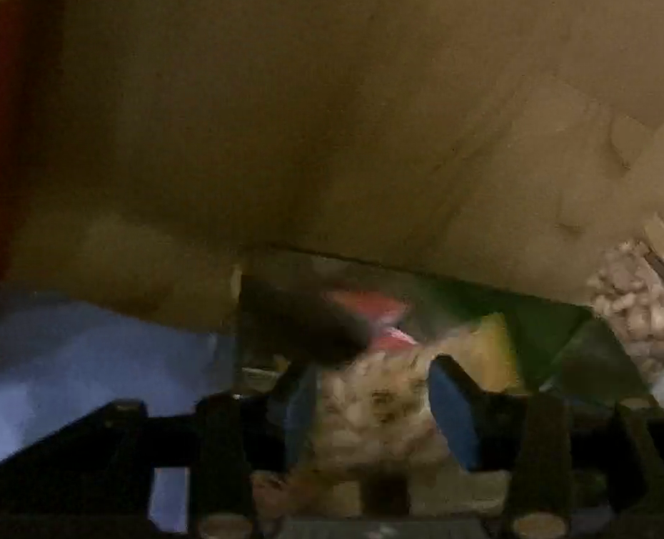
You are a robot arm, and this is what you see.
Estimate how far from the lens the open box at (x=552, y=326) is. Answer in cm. Around 25.8 cm.
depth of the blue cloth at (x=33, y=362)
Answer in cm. Around 21.4 cm.
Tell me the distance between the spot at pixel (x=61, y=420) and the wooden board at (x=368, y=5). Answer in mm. Around 220 mm.
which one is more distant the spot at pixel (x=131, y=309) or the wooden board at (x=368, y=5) The spot at pixel (x=131, y=309).
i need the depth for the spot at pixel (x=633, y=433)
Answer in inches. Around 2.9 in.
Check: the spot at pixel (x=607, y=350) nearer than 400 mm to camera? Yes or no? Yes.
